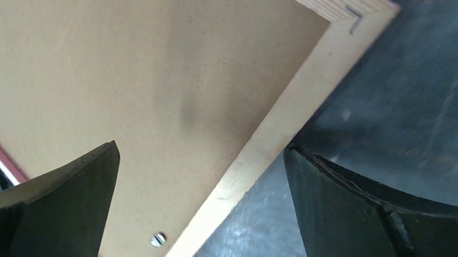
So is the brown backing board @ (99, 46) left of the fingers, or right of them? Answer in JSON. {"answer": "left"}
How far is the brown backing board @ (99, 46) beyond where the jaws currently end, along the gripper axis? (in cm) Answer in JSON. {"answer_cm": 8}
